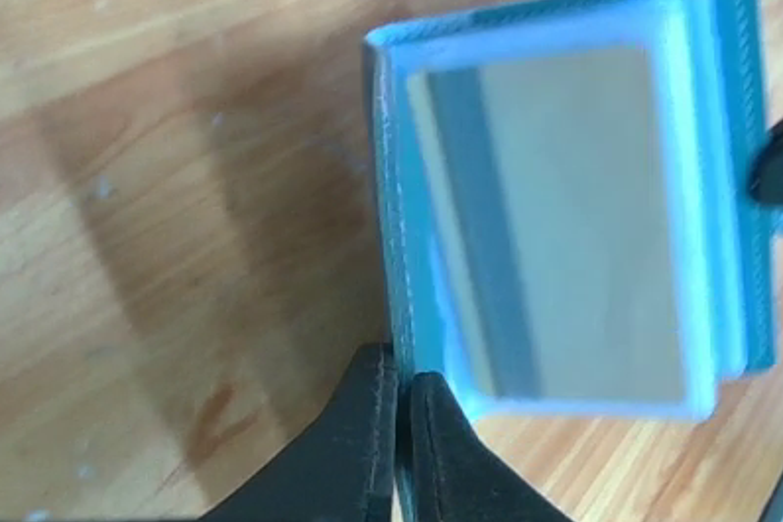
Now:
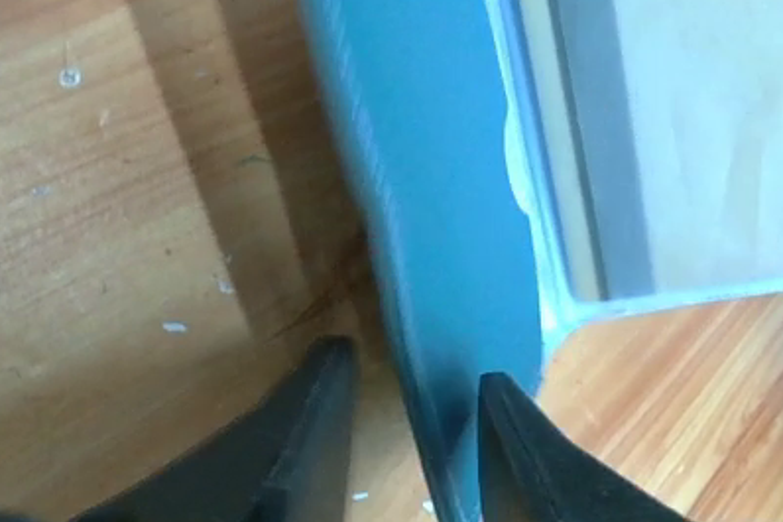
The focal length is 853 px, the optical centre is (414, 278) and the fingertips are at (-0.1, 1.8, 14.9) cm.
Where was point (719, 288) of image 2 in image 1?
[601, 403]
